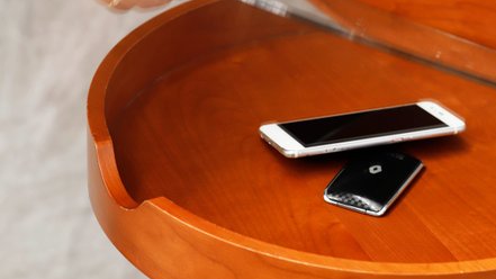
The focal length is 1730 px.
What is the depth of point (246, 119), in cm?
124.4
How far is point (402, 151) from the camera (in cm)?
120.9
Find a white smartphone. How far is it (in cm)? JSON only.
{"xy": [361, 129], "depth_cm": 120.0}
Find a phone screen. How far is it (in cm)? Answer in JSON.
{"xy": [361, 125], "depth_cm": 120.6}
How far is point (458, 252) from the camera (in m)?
1.10
